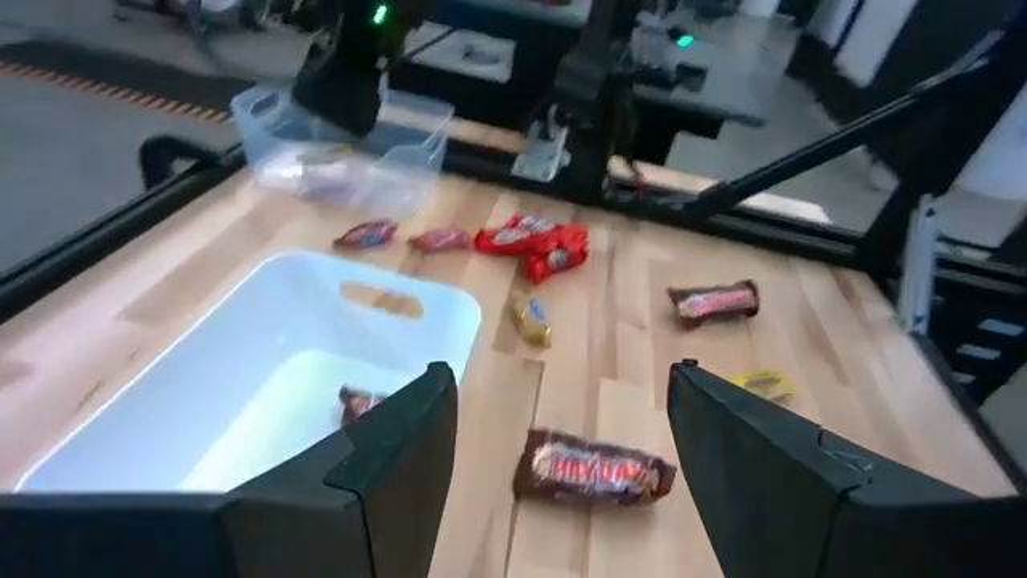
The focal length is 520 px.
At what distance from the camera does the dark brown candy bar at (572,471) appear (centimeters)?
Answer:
It's 30.2 centimeters away.
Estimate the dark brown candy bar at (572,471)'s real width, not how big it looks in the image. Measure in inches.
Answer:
Close to 1.4 inches.
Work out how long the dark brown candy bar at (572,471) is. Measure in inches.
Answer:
My estimate is 3.5 inches.
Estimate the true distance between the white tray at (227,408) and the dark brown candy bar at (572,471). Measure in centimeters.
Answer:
approx 20.7 centimeters
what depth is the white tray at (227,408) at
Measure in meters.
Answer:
I'd say 0.306 meters.
